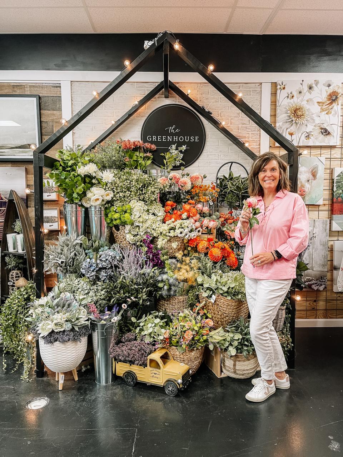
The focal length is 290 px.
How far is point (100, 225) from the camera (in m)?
2.973
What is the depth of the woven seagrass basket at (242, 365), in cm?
256.4
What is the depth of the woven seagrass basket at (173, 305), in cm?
278.5
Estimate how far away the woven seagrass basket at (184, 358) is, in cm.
252.1
